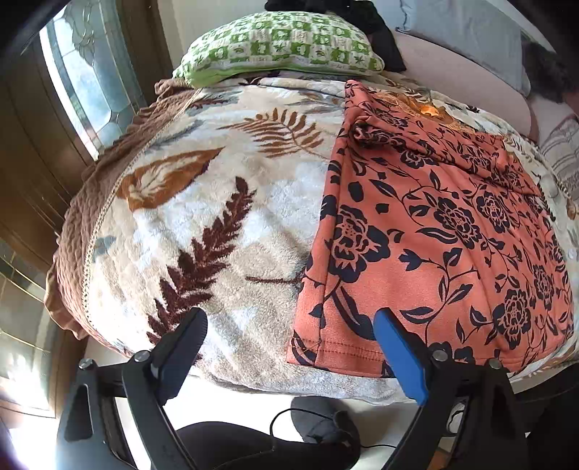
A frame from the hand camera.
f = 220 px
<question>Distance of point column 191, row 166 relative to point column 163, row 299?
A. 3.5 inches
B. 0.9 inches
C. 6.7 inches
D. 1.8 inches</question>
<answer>C</answer>
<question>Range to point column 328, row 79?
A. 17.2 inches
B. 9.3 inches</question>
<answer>A</answer>
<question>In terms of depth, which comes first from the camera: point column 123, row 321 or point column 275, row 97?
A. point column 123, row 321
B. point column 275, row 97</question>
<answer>A</answer>
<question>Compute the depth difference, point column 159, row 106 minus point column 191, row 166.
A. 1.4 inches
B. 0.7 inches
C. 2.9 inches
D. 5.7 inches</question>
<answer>D</answer>
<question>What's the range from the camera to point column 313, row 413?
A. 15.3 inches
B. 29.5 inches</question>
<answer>A</answer>
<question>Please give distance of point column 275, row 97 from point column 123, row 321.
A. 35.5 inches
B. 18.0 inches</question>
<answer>B</answer>
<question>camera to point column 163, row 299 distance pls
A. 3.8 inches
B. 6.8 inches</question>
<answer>B</answer>
